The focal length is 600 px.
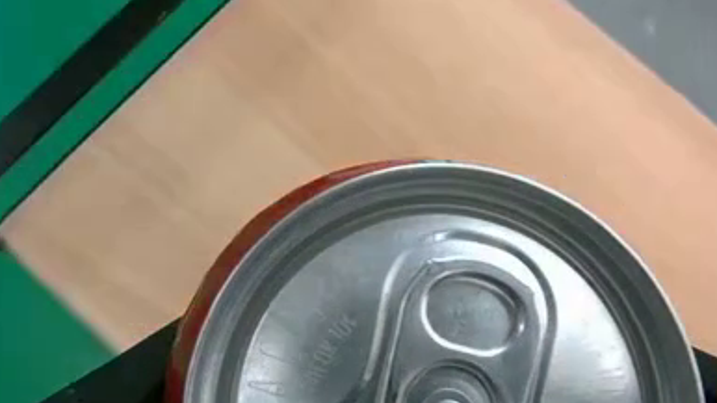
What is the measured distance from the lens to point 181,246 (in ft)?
0.65

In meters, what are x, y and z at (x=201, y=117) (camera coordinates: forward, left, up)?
(0.209, 0.054, 0.028)

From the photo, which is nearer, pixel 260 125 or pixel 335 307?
pixel 335 307

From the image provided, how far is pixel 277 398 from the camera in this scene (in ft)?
0.20

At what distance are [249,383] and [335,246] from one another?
0.057ft

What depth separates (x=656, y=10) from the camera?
135.8cm

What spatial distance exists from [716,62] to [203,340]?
1.54m

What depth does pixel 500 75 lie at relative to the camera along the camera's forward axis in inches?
8.59

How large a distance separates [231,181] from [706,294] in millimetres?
167

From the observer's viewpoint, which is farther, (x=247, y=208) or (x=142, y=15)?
(x=247, y=208)

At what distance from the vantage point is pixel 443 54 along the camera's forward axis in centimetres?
21.9

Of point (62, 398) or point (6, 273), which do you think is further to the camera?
point (6, 273)

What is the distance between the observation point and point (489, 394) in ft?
0.20

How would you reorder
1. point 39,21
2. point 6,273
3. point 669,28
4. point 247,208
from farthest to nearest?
point 669,28 → point 39,21 → point 6,273 → point 247,208

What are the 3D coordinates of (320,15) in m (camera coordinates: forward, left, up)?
(0.219, 0.014, 0.066)

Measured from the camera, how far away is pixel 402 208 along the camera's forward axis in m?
0.07

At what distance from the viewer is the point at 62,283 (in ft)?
0.63

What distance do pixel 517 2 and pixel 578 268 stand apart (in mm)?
179

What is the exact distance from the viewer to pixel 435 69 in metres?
0.22

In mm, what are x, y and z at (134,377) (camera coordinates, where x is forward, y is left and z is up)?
(75, 28, -22)

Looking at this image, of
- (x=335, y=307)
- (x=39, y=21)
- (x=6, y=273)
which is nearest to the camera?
(x=335, y=307)

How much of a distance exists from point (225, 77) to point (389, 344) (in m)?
0.17

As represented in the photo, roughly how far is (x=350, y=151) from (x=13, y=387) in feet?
0.81
